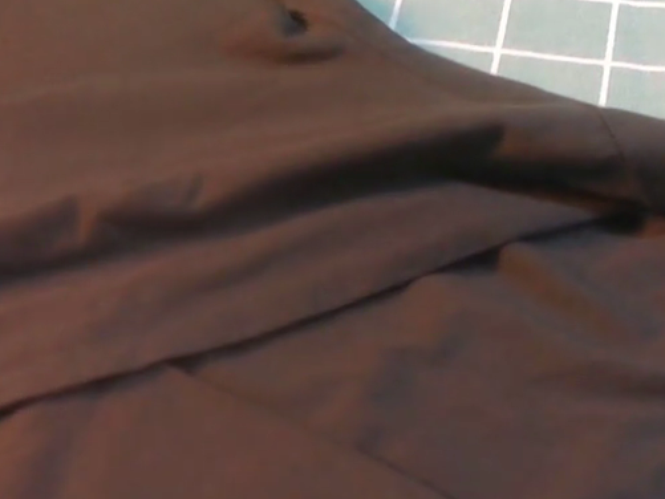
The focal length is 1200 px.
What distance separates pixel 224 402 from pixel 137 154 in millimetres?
122

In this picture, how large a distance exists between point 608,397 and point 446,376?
0.059m

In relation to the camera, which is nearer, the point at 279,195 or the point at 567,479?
the point at 567,479

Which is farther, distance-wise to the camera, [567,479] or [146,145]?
[146,145]

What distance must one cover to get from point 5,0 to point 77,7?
3.2 centimetres

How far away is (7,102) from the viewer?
20.69 inches

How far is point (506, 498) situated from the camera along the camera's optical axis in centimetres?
40.2

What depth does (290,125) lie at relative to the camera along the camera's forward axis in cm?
50.9

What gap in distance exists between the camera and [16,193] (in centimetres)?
49.1

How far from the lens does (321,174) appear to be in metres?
0.484

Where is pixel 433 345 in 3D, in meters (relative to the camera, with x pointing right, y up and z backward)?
(0.037, -0.035, -0.442)

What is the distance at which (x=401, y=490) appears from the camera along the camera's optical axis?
408 millimetres

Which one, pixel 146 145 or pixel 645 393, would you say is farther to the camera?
pixel 146 145

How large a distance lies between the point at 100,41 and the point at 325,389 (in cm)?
20.3

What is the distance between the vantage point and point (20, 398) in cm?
44.0

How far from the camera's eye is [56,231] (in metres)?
0.479

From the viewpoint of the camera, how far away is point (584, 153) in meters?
0.465

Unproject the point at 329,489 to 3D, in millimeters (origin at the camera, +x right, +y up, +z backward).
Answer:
(-1, -81, -410)

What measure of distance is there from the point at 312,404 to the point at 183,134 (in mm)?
139

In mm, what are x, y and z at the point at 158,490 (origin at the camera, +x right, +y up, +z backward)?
(-58, -81, -416)

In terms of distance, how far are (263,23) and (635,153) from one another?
17.9 centimetres
